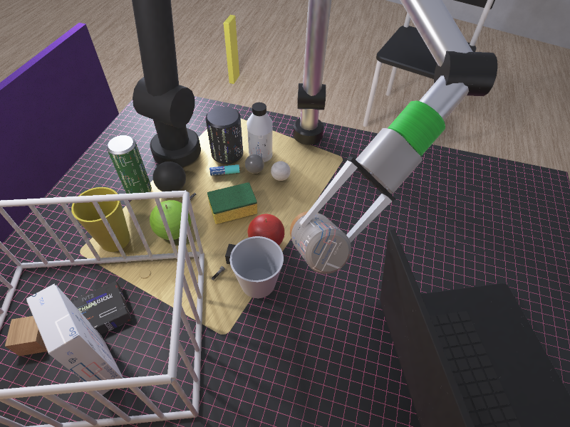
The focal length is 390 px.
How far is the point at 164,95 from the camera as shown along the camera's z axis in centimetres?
76.7

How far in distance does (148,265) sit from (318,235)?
38.4cm

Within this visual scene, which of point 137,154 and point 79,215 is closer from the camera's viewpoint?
point 79,215

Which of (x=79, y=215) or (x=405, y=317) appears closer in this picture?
(x=405, y=317)

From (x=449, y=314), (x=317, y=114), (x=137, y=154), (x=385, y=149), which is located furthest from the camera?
(x=317, y=114)

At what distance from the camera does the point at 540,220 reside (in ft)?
2.691

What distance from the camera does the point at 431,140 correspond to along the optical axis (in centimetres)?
51.4

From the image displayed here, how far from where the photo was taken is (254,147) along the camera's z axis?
2.871 feet

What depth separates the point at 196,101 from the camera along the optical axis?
3.434 ft

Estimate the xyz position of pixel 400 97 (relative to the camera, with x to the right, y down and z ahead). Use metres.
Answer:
(0.769, -0.774, 2.621)

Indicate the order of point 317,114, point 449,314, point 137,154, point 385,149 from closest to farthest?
point 385,149
point 449,314
point 137,154
point 317,114

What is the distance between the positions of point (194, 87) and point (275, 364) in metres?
2.351

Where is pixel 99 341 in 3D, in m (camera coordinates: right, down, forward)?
(-0.273, 0.189, 0.581)

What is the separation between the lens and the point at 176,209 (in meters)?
0.728

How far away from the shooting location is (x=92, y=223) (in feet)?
2.167

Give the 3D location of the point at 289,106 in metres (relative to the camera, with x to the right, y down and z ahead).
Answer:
(0.030, -0.687, 2.529)

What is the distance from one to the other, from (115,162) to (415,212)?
0.607m

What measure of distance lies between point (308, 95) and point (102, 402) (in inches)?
26.44

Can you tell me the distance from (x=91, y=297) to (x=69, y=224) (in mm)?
204

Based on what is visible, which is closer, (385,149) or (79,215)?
(385,149)

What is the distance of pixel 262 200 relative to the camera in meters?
0.837

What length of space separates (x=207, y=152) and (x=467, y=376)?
2.244 ft

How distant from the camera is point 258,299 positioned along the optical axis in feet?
2.277
